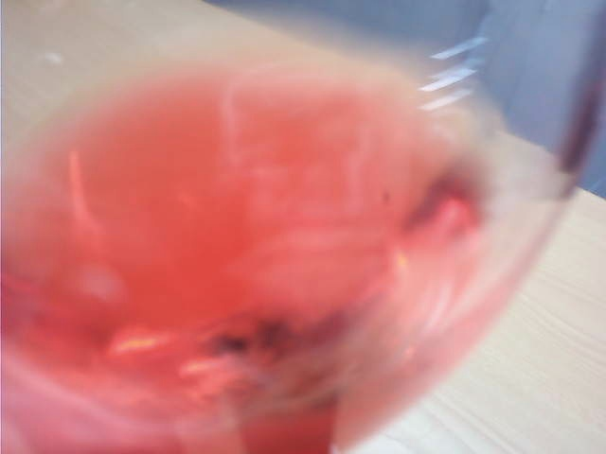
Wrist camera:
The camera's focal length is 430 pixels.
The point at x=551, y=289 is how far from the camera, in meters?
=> 0.354
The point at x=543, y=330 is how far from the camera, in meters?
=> 0.321
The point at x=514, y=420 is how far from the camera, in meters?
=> 0.266
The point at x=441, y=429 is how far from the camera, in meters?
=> 0.254
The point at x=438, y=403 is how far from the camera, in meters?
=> 0.265
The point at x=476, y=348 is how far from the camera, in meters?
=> 0.300
